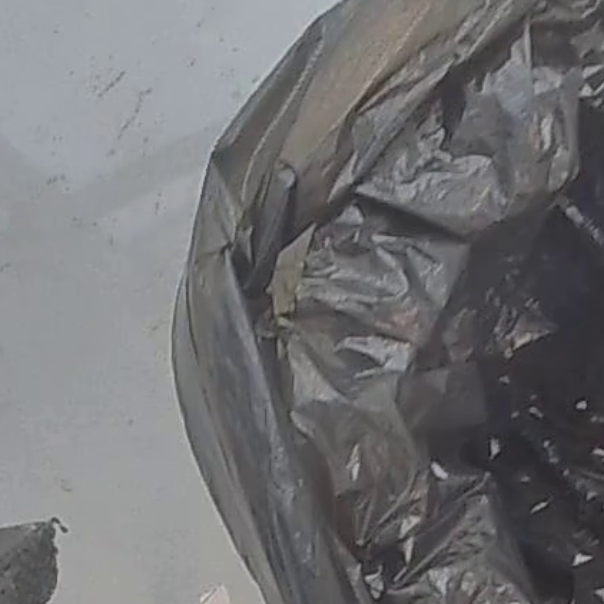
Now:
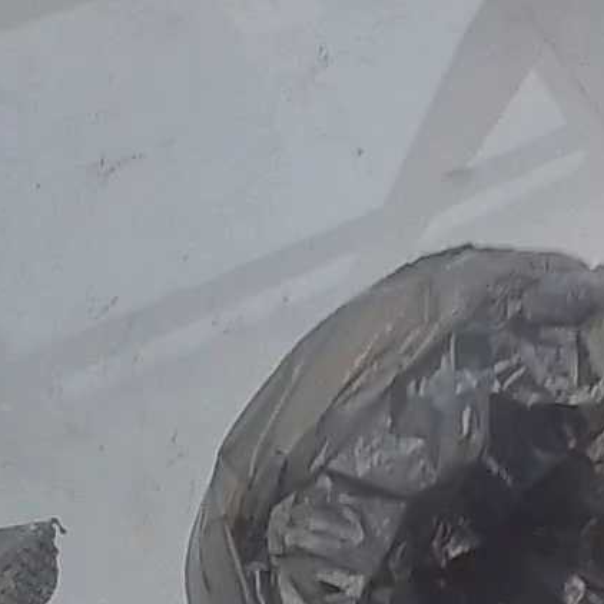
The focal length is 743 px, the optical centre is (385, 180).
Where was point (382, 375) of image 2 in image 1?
[432, 69]
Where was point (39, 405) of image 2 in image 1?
[41, 197]
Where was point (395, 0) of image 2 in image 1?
out of view
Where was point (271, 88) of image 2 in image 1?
out of view
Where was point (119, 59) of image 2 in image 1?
out of view
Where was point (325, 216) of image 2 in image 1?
out of view
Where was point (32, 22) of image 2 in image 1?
out of view
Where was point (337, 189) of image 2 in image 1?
out of view
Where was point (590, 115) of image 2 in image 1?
out of view
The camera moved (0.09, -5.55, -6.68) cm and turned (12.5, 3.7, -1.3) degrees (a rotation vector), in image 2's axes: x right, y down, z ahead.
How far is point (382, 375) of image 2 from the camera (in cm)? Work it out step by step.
Match in image 1: (432, 69)
Lens distortion: small
Corrected for the turn = (432, 69) rotated by (-12.5, -3.7, 1.3) degrees = (384, 233)
Disparity in y = 233 - 375 = -142 px
Pixels from centre = 233 - 180 = 53 px
Depth = (focal length * move down - pixels from centre * move ahead) / disparity = (743 * (-5.55) - 53 * (-6.68)) / (-142) = (-4123.65 - (-354.04)) / (-142) = -3769.61 / (-142) = 26.5 cm
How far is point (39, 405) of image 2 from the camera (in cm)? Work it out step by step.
Match in image 1: (41, 197)
Lens distortion: too large to triangulate
Depth by eye ~ 44.8 cm
